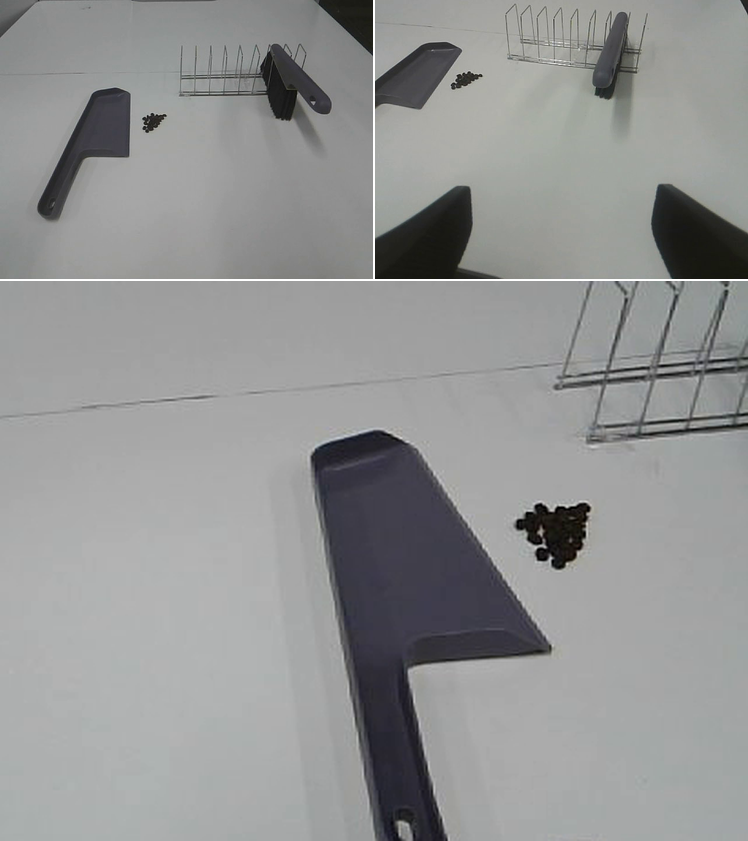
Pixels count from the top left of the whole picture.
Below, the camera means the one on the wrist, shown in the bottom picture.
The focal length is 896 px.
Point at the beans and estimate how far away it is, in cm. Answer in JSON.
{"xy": [555, 531], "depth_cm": 56.6}
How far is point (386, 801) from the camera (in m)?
0.429
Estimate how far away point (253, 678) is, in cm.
49.0
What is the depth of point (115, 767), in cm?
45.2
